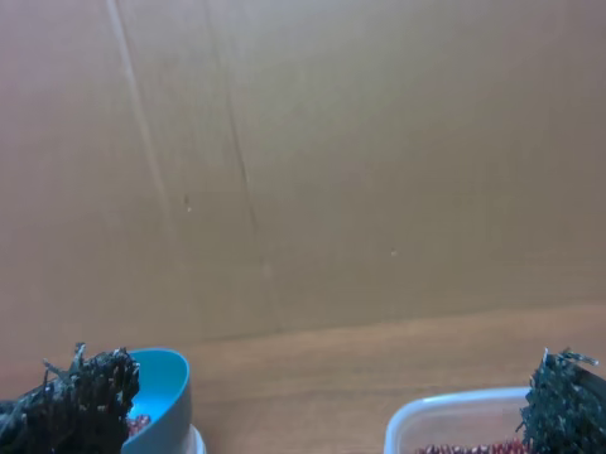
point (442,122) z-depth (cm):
52.5
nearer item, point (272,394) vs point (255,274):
point (272,394)
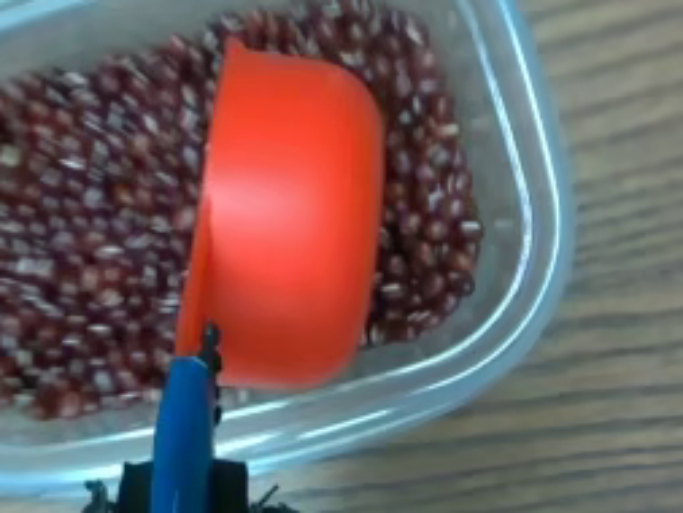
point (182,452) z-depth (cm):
8.3
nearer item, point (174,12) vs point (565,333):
point (174,12)
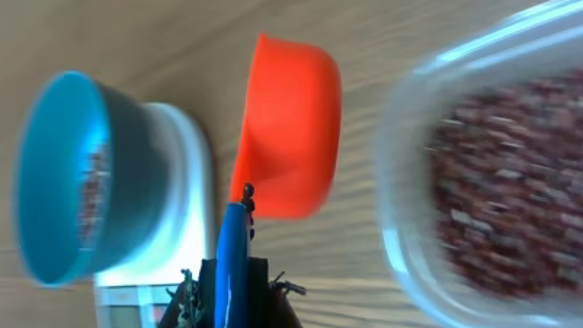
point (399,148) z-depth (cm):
21.3
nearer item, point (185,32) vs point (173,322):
point (173,322)
